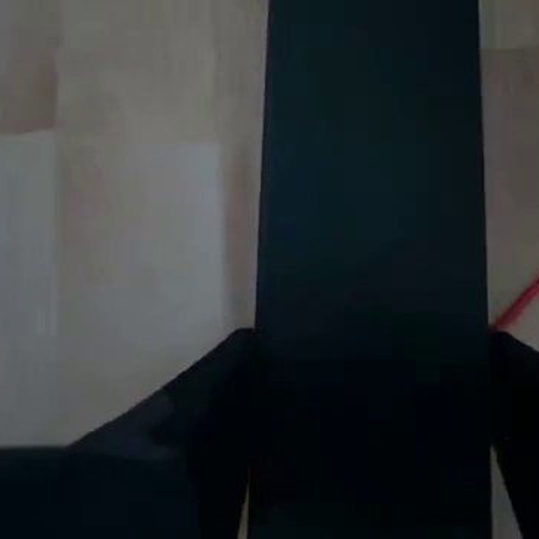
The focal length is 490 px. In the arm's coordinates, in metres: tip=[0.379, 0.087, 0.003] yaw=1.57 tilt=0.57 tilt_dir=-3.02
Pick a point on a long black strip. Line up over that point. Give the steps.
Long black strip: pixel (372, 470)
Going straight down, the gripper lands at: (371, 354)
Error right in the image ≈ 0.000 m
Error up in the image ≈ -0.024 m
Image right, in the arm's axes = (cos(yaw), sin(yaw)) = (cos(1.57), sin(1.57)) = (0.001, 1.000)
Image up, in the arm's axes = (-sin(yaw), cos(yaw)) = (-1.000, 0.001)
Move = error right × image right + error up × image up = 0.000 × (0.001, 1.000) + (-0.024) × (-1.000, 0.001) = (0.024, 0.000) m
Goal = tip + move = (0.379, 0.087) + (0.024, 0.000) = (0.403, 0.087) m
Length of the move = √(0.024² + 0.000²) = 0.024 m
Already lined up (within 0.02 m)? 0.024 ≥ 0.02, so no
